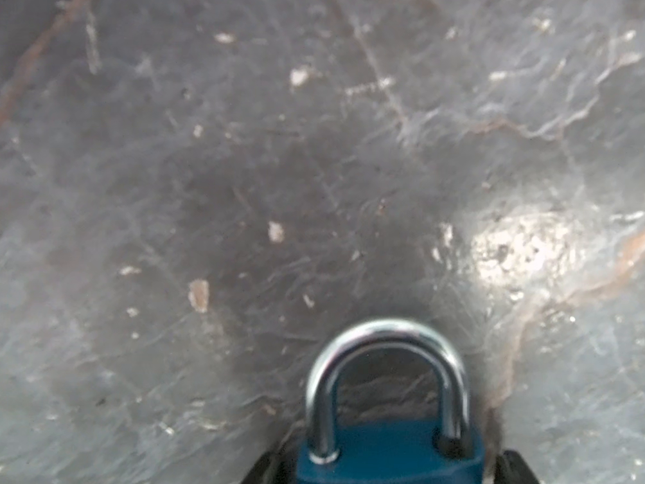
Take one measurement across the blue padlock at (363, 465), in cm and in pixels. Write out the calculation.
Actual span ≈ 3.6 cm
Opposite edges: (297, 465), (482, 465)
Span in the image = 482 − 297 = 185 px
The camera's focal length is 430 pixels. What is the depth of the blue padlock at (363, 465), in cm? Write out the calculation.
Depth = focal length × actual span ÷ span in the image = 430 × 3.6 ÷ 185 = 8.4 cm
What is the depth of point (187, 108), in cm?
7.1
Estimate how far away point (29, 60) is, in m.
0.067
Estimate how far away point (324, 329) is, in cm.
8.6
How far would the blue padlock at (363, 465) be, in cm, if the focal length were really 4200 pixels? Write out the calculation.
Depth = focal length × actual span ÷ span in the image = 4200 × 3.6 ÷ 185 = 81.7 cm
